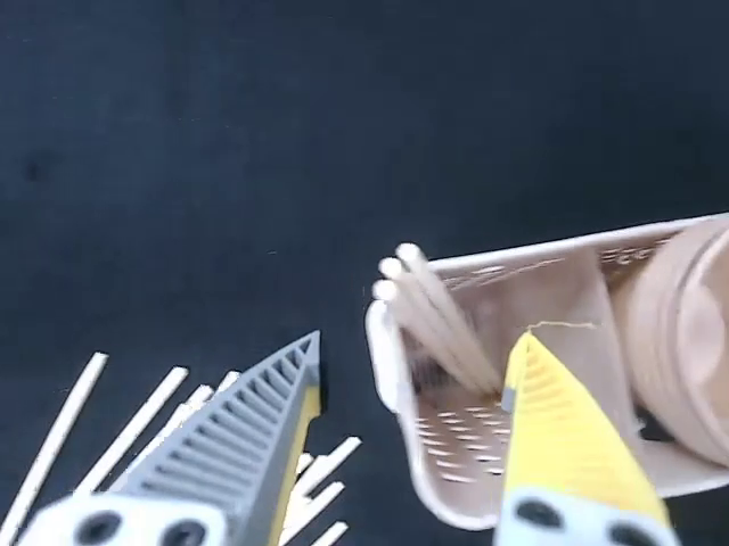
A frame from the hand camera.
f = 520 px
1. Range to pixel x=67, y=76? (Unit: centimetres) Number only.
31.7
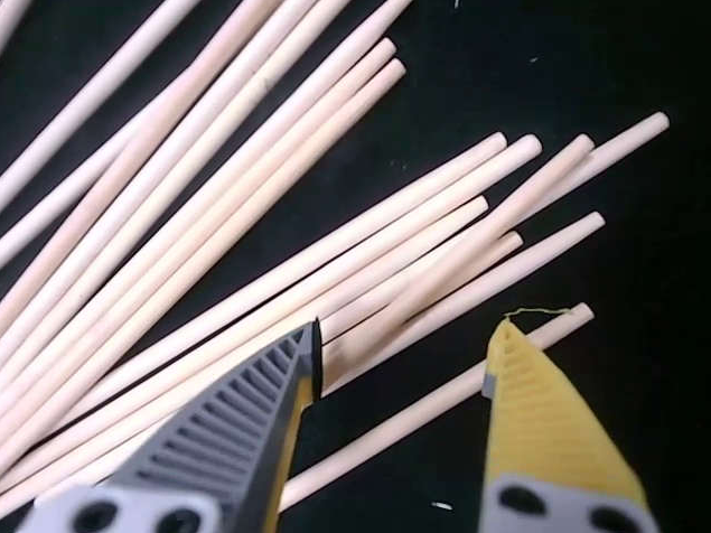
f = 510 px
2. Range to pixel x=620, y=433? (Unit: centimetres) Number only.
13.1
